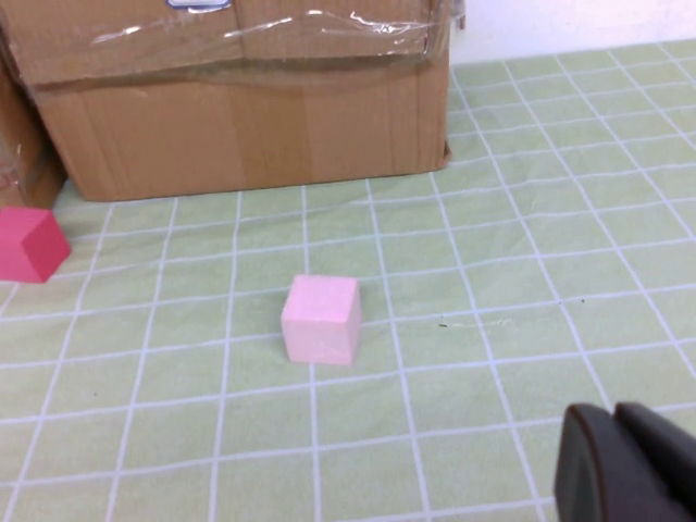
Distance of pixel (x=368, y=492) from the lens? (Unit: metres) I'd say 0.30 metres.
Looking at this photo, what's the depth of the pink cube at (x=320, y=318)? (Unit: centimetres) Around 33 centimetres.
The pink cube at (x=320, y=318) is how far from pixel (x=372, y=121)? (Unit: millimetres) Close to 175 millimetres.
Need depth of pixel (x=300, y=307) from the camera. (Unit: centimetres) Pixel (x=300, y=307) sits about 34 centimetres away.
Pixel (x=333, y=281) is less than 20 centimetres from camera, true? no
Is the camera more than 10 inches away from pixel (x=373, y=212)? yes
